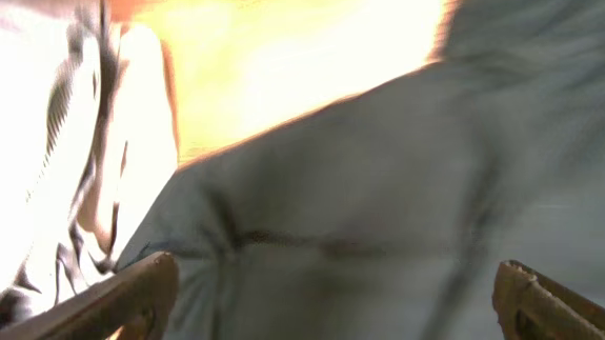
lateral gap from the gripper to the dark fabric at [340, 228] (cm; use signs: + is left): -0.2
the dark fabric at [340, 228] offset from the gripper tips along pointing direction (cm): 14.4
